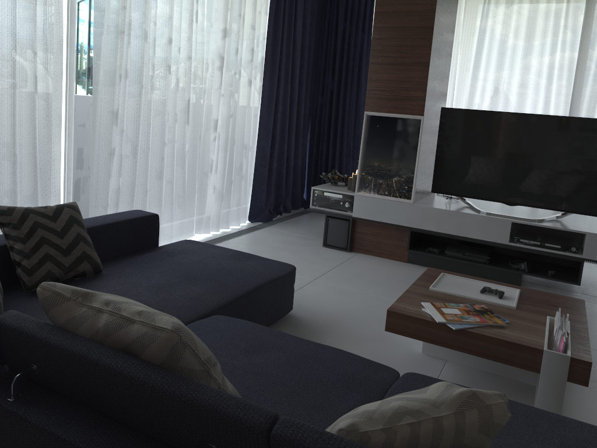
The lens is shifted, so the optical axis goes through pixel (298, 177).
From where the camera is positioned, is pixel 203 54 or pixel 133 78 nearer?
pixel 133 78

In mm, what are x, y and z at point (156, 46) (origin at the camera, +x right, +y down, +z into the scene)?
(-1038, -962, 3766)

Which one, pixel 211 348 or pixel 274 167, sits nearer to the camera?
pixel 211 348

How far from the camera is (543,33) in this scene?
4.98 m

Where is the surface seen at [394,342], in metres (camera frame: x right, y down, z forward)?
(0.51, 0.88, 2.75)

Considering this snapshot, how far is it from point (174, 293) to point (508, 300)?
1598 millimetres

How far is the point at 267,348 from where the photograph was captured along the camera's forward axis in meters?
1.89

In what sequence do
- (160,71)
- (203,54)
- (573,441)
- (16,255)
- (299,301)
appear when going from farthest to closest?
(203,54)
(160,71)
(299,301)
(16,255)
(573,441)

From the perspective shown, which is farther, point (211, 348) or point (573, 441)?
point (211, 348)

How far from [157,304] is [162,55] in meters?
2.20

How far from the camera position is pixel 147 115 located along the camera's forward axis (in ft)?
12.2

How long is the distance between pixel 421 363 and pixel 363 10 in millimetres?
4174

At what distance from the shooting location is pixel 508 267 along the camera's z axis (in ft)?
12.8

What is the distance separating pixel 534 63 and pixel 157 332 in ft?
16.3

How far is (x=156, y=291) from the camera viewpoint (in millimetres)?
2292

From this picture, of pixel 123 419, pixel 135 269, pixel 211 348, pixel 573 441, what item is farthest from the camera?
pixel 135 269

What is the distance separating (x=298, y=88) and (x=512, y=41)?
225 cm

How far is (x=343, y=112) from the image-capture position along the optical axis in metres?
5.91

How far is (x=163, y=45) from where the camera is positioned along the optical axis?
12.4 feet

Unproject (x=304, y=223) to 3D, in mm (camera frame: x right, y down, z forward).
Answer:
(58, 473, 5401)

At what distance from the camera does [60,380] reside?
125 centimetres

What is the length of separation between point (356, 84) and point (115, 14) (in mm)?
3063

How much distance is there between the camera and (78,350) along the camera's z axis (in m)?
1.19
